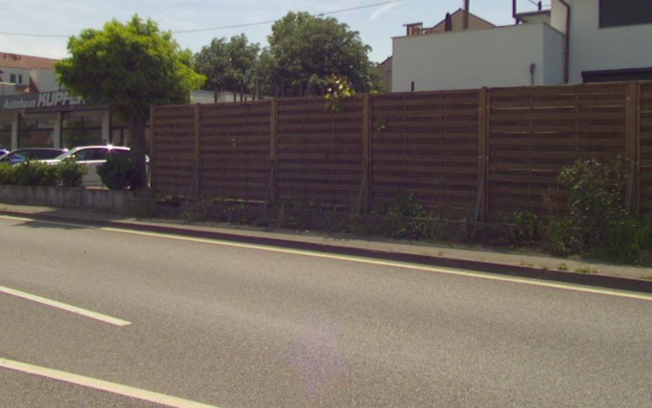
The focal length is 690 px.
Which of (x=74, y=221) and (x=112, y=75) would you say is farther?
(x=112, y=75)

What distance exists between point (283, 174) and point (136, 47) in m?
4.96

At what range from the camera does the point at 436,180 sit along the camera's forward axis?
10.3 metres

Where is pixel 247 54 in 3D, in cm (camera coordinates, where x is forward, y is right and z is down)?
(5972, -691, -1272)

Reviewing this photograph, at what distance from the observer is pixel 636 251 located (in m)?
8.38

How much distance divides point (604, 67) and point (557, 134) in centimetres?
1459

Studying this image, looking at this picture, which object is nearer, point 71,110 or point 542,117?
point 542,117

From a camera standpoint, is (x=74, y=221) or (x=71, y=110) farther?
(x=71, y=110)

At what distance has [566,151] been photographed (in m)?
9.27

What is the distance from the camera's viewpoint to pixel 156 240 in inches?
427

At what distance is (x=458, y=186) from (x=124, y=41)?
811 centimetres

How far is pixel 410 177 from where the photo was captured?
34.7 feet

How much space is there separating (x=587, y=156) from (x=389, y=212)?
9.59 feet

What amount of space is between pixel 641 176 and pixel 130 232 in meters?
7.89

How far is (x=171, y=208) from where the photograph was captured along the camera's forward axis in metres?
13.1

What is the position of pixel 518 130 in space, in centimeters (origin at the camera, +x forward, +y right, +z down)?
(960, 257, -98)

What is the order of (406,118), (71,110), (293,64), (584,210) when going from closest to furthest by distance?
(584,210) → (406,118) → (71,110) → (293,64)

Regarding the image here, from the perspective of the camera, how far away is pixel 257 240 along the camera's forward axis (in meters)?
10.3

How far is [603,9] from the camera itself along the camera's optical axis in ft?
73.2

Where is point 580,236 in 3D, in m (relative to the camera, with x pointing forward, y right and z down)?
(8.99, 3.10, 0.37)

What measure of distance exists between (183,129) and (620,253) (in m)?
8.01

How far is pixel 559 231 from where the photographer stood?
9.07 meters

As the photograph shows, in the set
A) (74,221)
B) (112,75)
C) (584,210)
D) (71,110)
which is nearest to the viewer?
(584,210)
